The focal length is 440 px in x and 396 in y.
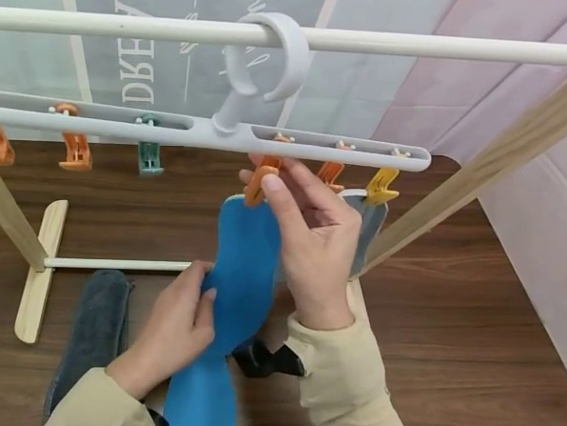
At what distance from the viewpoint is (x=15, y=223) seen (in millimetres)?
420

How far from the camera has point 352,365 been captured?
0.351 m

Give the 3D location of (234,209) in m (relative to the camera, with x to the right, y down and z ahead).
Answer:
(-0.043, -0.003, 0.383)

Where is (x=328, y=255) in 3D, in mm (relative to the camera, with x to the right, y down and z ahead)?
(30, 33, 335)

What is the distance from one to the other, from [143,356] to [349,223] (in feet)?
0.704

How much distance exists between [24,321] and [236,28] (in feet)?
1.588

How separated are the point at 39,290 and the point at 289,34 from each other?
498mm

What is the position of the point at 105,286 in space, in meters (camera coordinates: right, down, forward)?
(-0.232, 0.109, 0.557)

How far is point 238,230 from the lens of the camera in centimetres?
39.6

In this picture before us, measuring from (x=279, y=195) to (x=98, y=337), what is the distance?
13.61 inches

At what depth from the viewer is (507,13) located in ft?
1.920

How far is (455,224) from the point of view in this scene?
2.611 ft

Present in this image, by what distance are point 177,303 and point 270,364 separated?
101 mm

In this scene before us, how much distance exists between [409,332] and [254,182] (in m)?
0.402

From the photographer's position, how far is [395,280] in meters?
0.684

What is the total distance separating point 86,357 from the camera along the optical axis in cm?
50.9

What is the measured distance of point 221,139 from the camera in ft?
0.958

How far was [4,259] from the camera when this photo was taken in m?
0.559
